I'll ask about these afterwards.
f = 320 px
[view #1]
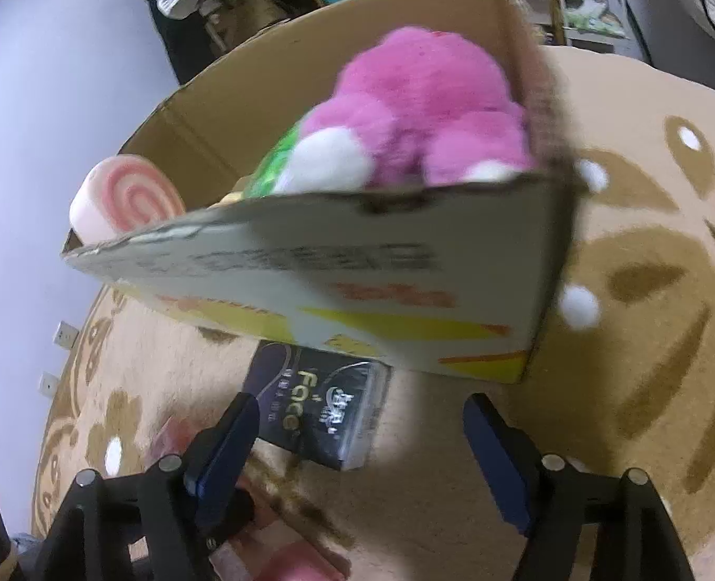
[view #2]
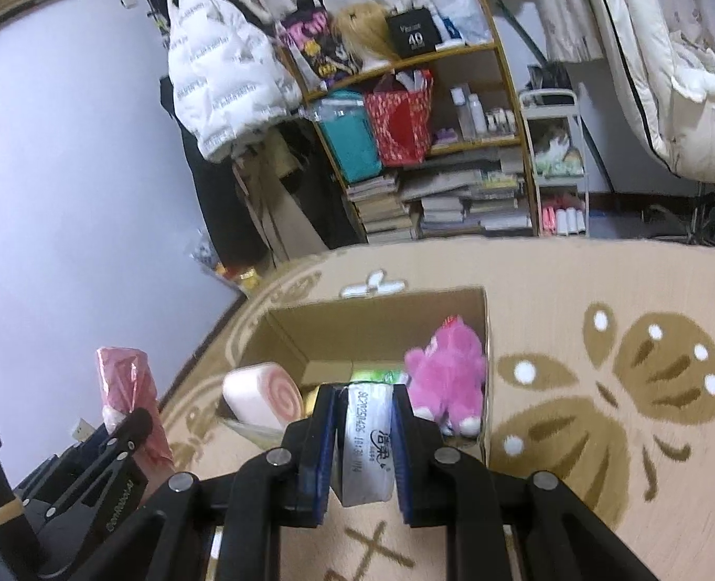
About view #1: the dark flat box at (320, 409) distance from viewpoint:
0.12 meters
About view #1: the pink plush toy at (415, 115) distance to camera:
0.07 meters
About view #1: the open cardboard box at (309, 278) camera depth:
0.06 meters
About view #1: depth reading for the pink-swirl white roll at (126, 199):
0.14 meters
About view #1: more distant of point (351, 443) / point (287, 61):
Point (287, 61)
